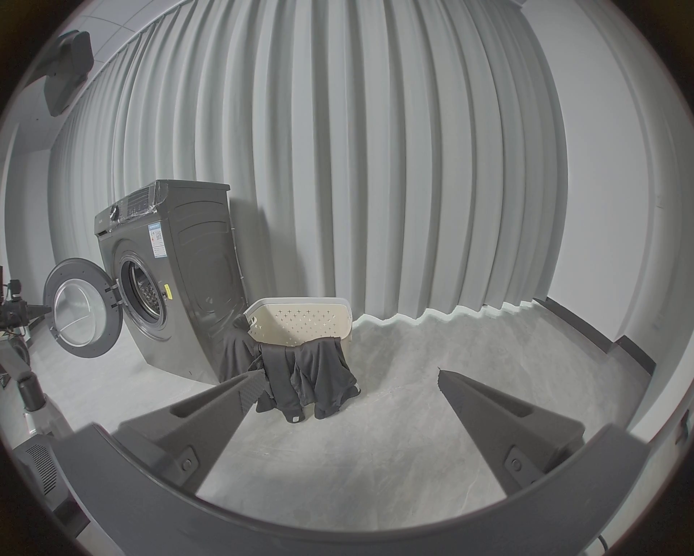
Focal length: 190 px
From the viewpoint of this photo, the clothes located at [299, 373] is 19.9in away.
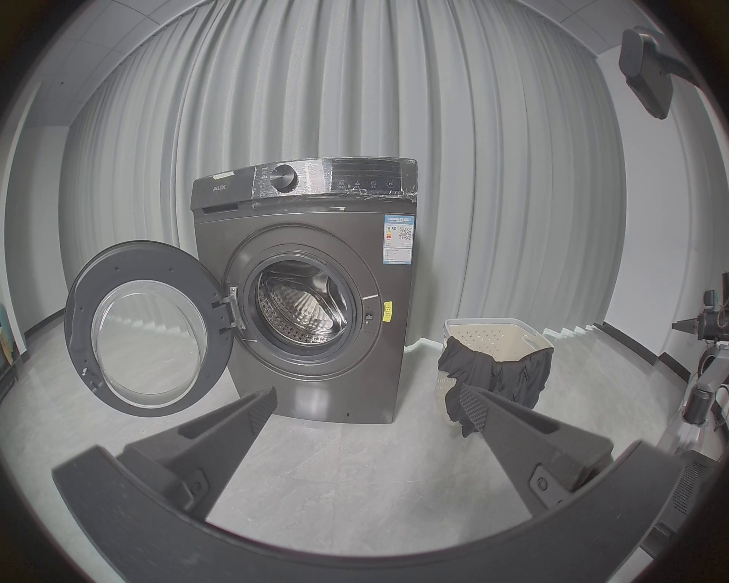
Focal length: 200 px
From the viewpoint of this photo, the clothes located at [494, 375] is 19.5in away.
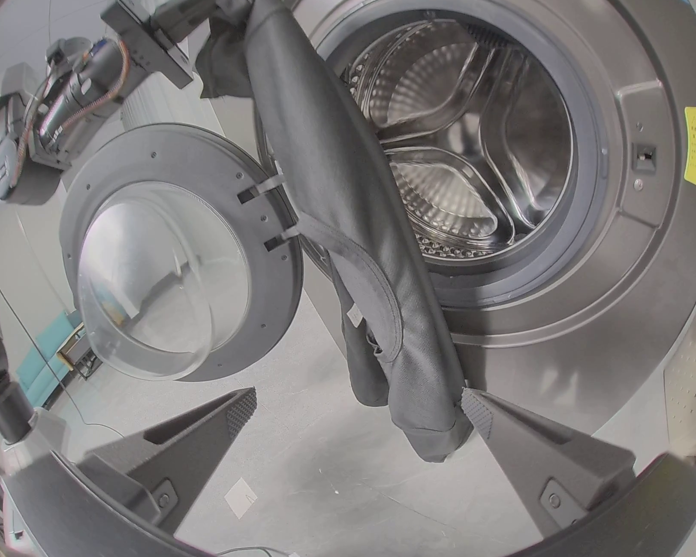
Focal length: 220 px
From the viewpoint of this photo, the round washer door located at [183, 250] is 11.4in away.
